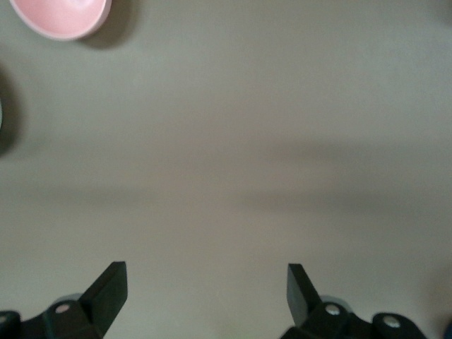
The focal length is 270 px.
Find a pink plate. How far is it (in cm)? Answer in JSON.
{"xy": [57, 19], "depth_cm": 39.8}
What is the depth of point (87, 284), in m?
0.549
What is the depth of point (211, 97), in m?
0.433
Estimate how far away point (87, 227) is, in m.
0.512
